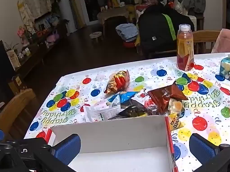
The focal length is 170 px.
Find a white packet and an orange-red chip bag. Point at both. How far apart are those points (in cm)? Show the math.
White packet: pixel (103, 113), depth ~ 50.3 cm
Orange-red chip bag: pixel (118, 81), depth ~ 58.7 cm
Offset in the image plane ~ 10.9 cm
Depth offset = 58.7 - 50.3 = 8.4 cm
Straight-line distance = sqrt(offset in the image plane**2 + depth offset**2) = sqrt(10.9**2 + 8.4**2) = 13.8 cm
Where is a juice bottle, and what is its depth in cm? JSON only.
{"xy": [184, 48], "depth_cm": 61.1}
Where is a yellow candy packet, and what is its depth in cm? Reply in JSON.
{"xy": [175, 122], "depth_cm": 43.9}
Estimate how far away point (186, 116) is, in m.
0.477
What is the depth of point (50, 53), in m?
3.358
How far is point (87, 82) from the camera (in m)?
0.709
